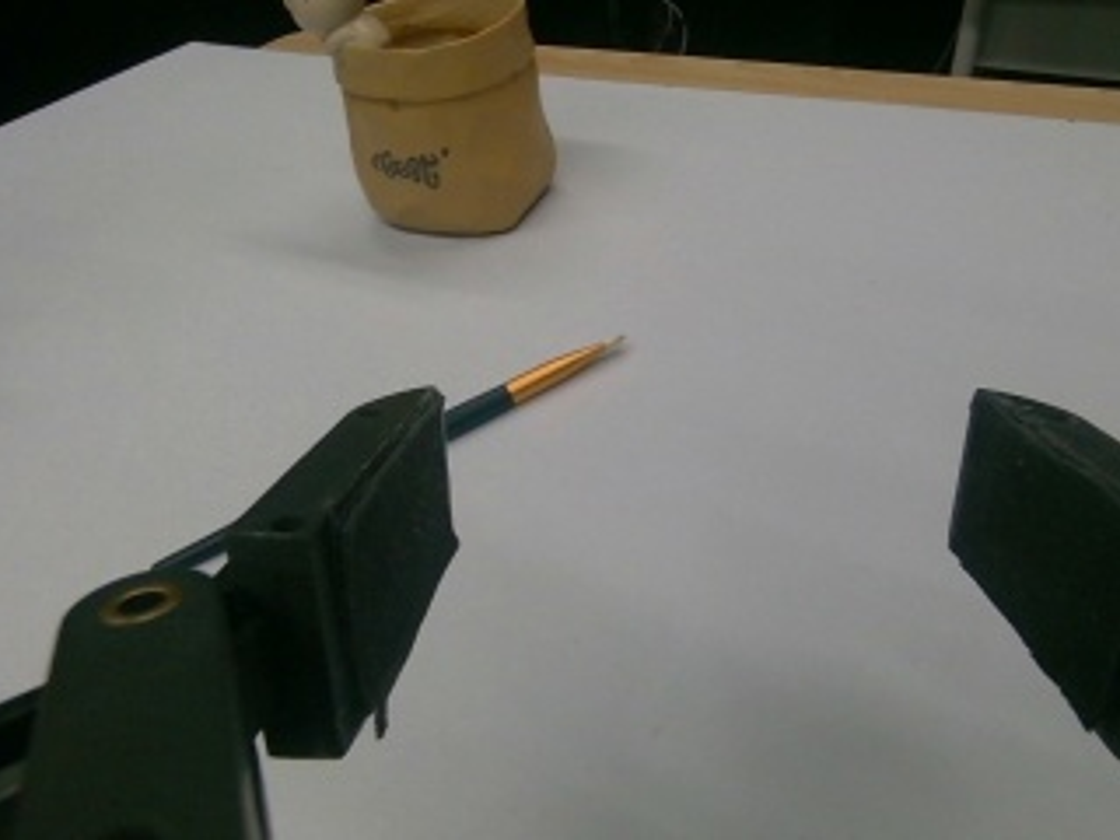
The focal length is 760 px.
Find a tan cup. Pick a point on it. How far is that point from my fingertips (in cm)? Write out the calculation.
Where the fingertips would meet: at (702, 464), depth ≈ 11.2 cm
Tan cup: at (449, 134), depth ≈ 28.5 cm
Forward = object depth - fingertip depth = 28.5 - 11.2 = 17.3 cm
Right of the fingertips ≈ -8.1 cm
Down from the fingertips ≈ -11.3 cm
Straight-line distance = √(forward² + right² + down²) = √(17.3² + (-8.1)² + (-11.3)²) = 22.2 cm
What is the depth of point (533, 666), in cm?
17.4
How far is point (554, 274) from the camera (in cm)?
29.2
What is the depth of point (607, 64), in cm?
50.6
